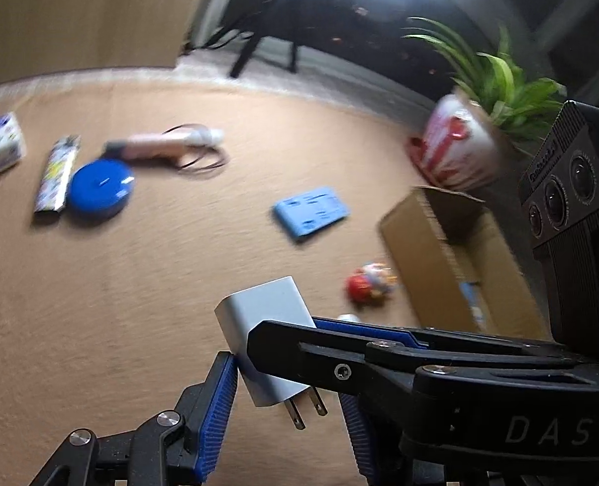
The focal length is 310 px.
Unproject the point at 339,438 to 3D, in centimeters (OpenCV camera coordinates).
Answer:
(2.8, 13.1, 17.5)

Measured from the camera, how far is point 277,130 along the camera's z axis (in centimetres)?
33.7

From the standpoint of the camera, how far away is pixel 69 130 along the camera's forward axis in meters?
0.21

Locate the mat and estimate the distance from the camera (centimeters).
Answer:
(37, 314), 13.0 centimeters

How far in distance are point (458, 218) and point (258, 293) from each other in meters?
0.35

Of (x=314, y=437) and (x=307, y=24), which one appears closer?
(x=314, y=437)

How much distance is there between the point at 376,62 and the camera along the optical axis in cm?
62.8

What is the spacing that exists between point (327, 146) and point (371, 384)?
13.16 inches

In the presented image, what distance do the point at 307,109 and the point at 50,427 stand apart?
43.9cm

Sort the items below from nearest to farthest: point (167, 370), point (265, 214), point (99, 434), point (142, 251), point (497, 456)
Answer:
point (497, 456) < point (99, 434) < point (167, 370) < point (142, 251) < point (265, 214)

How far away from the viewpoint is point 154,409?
0.453 ft

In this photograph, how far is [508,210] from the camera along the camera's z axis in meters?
0.67

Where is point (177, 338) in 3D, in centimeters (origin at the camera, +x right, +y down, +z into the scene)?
(-7.4, 5.6, 16.8)

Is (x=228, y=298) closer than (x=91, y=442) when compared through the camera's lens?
No

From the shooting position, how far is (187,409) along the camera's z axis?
0.08m

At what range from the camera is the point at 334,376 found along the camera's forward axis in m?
0.08

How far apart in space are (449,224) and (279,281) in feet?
1.07

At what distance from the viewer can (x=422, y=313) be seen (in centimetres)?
26.5
